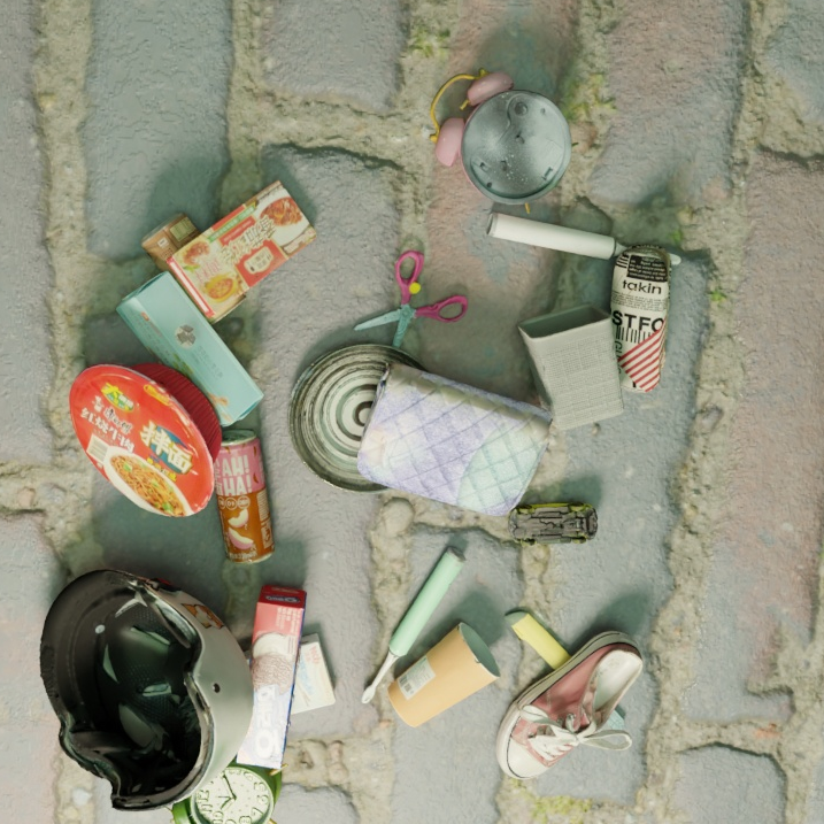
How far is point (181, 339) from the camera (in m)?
1.116
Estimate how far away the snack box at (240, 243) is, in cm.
111.5
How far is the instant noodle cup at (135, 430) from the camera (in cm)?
114.0
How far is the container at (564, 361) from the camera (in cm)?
117.3
